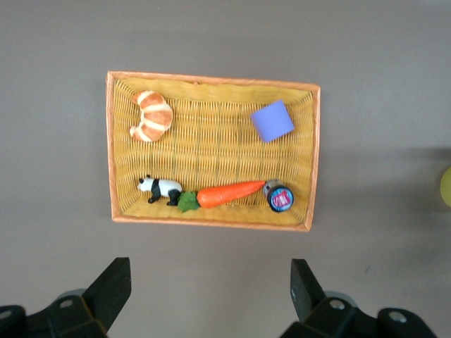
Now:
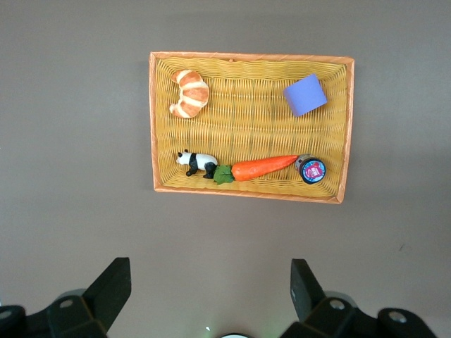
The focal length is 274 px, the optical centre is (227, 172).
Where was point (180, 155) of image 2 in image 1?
[141, 181]
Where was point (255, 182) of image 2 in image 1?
[222, 208]
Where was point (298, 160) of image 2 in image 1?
[266, 186]
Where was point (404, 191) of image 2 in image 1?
[369, 215]
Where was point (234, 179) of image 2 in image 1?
[200, 206]
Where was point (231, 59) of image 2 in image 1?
[196, 82]
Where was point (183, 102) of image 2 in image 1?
[144, 125]
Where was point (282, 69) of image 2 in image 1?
[249, 93]
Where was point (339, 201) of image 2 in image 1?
[307, 229]
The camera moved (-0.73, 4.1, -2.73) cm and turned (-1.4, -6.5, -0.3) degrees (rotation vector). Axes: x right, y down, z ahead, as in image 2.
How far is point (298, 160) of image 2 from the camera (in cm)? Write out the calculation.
Match in image 1: (266, 186)
Lens distortion: small
Without the rotation = (266, 186) rotated by (1.4, 6.5, 0.3) degrees = (298, 180)
Shift in y = 180 - 160 = 20 px
Pixels from centre = 180 - 172 = 8 px
Depth = (focal length * move down - pixels from centre * move ahead) / shift = (274 * 4.1 - 8 * (-2.73)) / 20 = (1123.4 - (-21.84)) / 20 = 1145.24 / 20 = 57.3 cm
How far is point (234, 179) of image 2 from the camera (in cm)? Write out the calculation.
Match in image 1: (200, 206)
Lens distortion: small
Without the rotation = (200, 206) rotated by (1.4, 6.5, 0.3) degrees = (231, 199)
Shift in y = 199 - 179 = 20 px
Pixels from centre = 199 - 172 = 27 px
Depth = (focal length * move down - pixels from centre * move ahead) / shift = (274 * 4.1 - 27 * (-2.73)) / 20 = (1123.4 - (-73.71)) / 20 = 1197.11 / 20 = 59.9 cm
